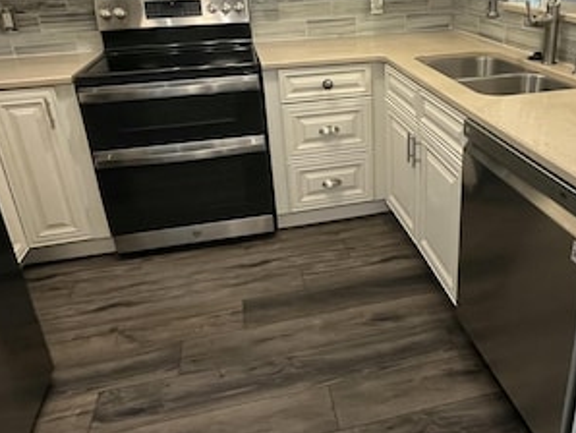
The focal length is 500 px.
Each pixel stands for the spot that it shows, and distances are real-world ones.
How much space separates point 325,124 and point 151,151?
0.84m

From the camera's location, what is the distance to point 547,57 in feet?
6.09

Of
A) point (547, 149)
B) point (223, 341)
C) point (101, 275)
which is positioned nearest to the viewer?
point (547, 149)

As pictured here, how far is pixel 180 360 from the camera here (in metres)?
2.05

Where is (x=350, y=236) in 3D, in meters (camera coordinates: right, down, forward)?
(0.36, 0.09, 2.68)

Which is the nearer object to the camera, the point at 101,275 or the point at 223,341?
the point at 223,341

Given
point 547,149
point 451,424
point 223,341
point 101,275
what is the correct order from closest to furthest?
point 547,149, point 451,424, point 223,341, point 101,275

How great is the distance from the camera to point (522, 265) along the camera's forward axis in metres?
1.32

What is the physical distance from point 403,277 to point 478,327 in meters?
0.63

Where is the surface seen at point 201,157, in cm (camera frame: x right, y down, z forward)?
(-39, -30, 249)

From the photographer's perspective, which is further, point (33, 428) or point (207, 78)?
point (207, 78)

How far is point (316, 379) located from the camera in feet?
6.12

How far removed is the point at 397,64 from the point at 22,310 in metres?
1.68

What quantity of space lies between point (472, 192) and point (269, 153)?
1249 millimetres

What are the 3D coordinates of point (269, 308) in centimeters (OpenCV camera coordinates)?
(-5, 37, 224)

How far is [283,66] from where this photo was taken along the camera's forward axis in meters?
2.34

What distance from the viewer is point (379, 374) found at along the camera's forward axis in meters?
1.84

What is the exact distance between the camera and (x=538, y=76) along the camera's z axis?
6.01ft

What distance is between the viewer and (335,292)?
227cm

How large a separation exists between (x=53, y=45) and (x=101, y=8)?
345mm

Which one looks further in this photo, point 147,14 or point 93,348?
point 147,14

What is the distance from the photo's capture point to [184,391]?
1916 millimetres

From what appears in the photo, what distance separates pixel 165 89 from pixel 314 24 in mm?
1024
